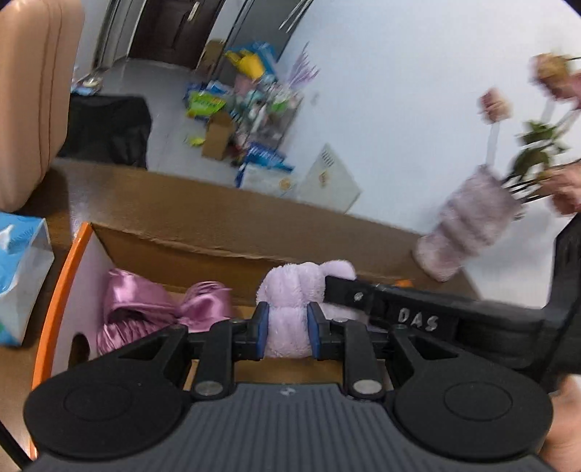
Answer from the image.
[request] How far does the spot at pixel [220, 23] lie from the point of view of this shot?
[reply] 294 cm
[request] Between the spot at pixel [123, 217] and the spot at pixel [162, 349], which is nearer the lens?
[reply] The spot at pixel [162, 349]
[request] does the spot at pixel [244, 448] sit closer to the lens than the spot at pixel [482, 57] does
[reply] Yep
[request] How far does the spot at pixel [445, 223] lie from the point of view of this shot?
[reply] 46 cm
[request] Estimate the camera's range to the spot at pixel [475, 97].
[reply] 62 cm
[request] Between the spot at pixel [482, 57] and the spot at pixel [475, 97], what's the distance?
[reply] 17 cm
